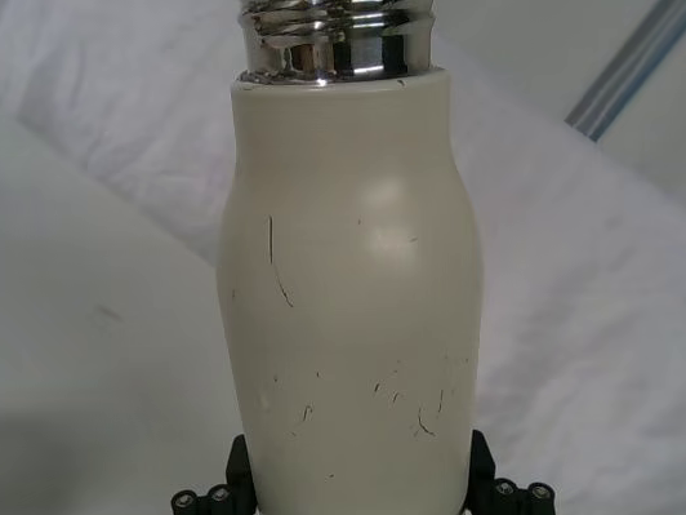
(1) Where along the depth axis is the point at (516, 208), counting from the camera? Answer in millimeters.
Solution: Its depth is about 502 millimeters.
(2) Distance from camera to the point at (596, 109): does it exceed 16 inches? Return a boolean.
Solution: True
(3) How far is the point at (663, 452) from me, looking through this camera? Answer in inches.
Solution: Depth: 20.6 inches.
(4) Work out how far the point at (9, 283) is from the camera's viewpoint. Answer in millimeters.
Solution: The point at (9, 283) sits about 343 millimeters away.
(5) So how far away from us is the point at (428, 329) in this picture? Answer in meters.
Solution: 0.112 meters or so.
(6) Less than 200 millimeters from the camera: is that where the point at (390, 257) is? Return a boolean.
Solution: True
